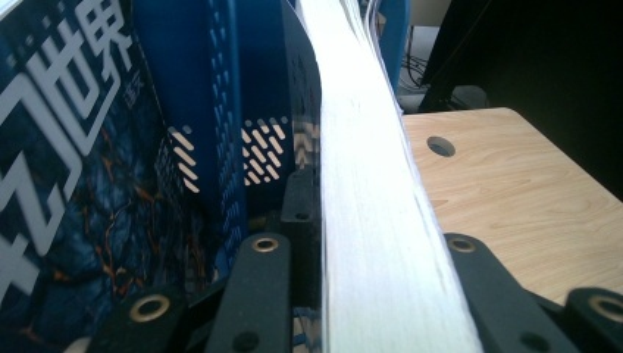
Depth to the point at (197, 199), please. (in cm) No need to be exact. 31 centimetres
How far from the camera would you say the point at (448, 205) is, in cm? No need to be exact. 44 centimetres
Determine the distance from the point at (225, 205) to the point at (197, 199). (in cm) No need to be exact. 7 centimetres
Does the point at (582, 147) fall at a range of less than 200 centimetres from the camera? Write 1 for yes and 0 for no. 1
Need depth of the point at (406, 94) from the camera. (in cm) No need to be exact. 178 centimetres
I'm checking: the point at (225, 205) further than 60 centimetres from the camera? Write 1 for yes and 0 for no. 0
